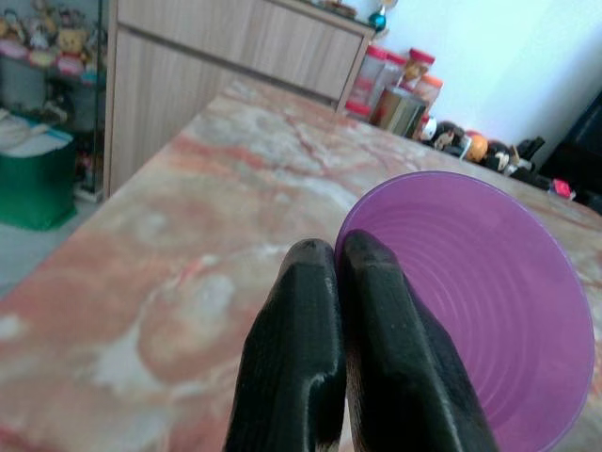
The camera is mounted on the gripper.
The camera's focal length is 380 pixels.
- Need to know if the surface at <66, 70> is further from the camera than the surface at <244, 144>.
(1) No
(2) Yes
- (2)
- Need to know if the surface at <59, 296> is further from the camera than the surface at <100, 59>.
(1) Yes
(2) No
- (2)
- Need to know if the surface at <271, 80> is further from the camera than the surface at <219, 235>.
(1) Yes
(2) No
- (1)
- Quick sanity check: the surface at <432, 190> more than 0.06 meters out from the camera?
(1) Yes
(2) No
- (1)
